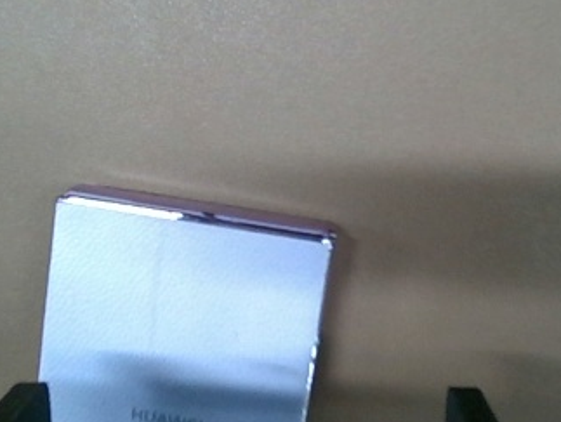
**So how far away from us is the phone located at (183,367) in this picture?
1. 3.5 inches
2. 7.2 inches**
2

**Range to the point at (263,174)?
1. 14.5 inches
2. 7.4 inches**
2

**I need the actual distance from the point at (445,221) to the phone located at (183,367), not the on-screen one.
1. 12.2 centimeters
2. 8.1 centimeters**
2

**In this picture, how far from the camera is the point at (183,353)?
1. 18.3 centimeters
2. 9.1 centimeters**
1

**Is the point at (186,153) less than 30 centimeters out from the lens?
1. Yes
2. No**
1

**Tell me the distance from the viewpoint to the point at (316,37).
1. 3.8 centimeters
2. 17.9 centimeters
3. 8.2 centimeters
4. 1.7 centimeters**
2

